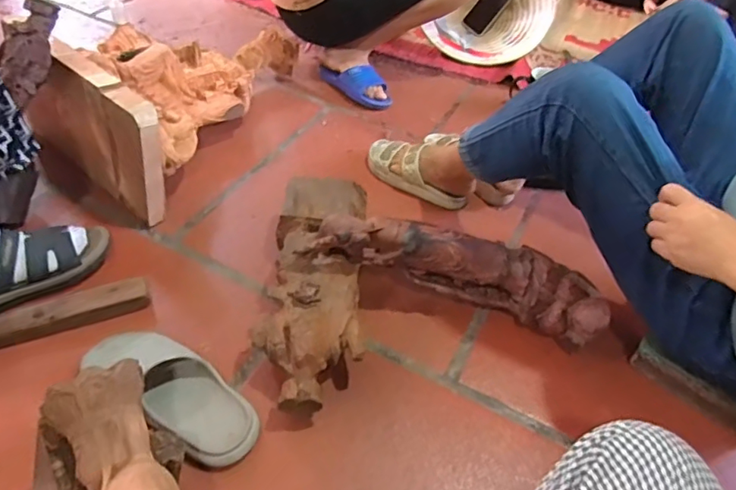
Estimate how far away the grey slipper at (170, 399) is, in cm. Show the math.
Opposite edges: (110, 337), (249, 452)
Physical size parallel to the image plane: about 23.3 cm
Size in pixels = sqrt((249 - 110)^2 + (452 - 337)^2) = 180 px
Focal length: about 530 px
Distance from the camera = focal length * physical size / size in pixels = 530 * 23.3 / 180 = 68.6 cm
